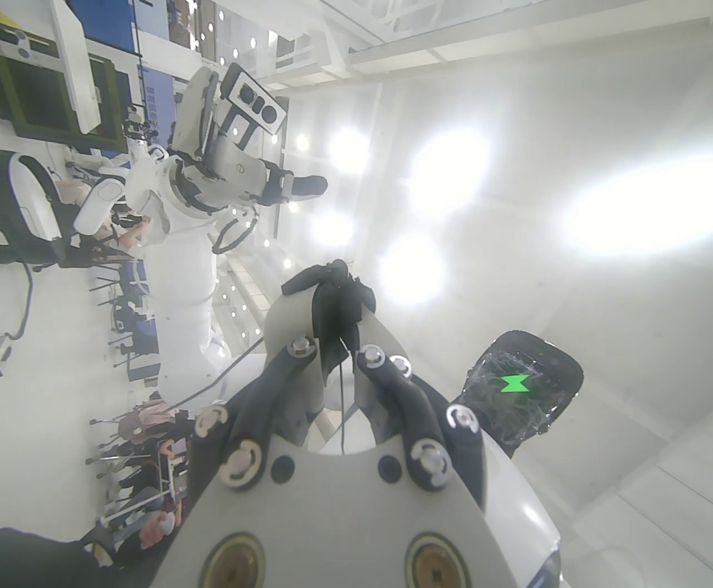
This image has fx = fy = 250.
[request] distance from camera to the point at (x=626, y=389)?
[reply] 10.6 ft
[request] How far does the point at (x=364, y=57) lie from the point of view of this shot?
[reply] 13.9 ft
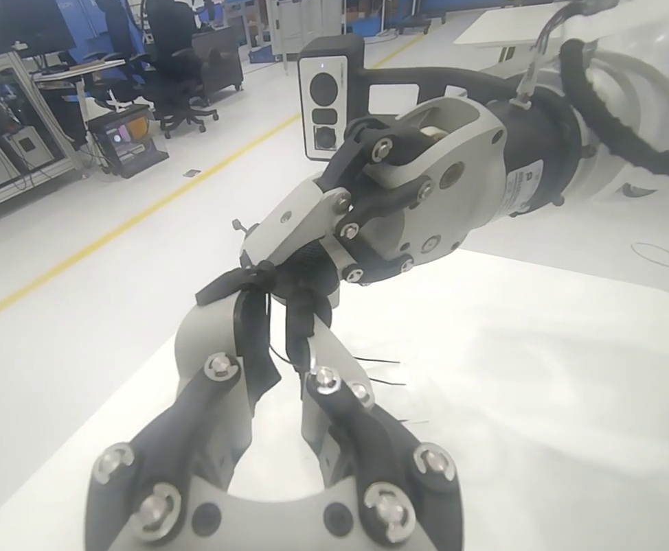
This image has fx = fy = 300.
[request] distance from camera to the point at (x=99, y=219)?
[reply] 6.2 ft
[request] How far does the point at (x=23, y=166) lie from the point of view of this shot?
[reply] 6.8 ft
